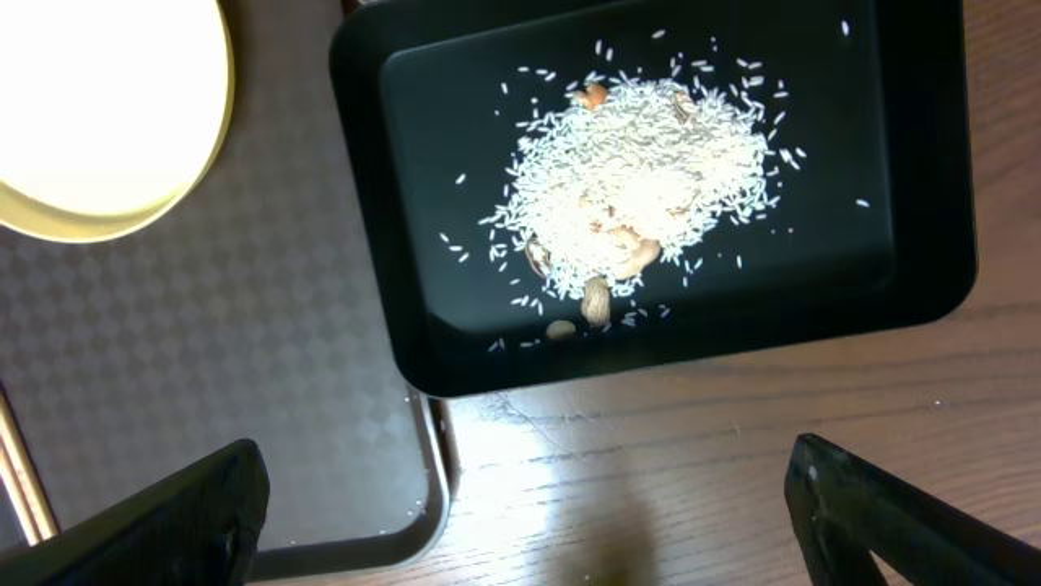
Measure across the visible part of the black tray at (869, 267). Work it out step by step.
True span: about 28.0 cm
Opposite edges: (361, 202), (970, 165)
Span in pixels = sqrt((970 - 361)^2 + (202 - 165)^2) = 610 px
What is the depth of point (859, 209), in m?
0.269
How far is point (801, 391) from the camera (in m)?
0.288
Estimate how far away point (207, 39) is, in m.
0.272
